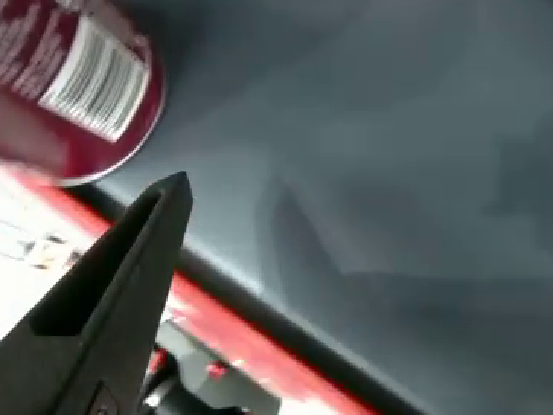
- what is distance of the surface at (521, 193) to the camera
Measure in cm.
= 14.5
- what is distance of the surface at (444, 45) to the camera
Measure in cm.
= 15.8
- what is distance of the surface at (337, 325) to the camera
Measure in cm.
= 14.9
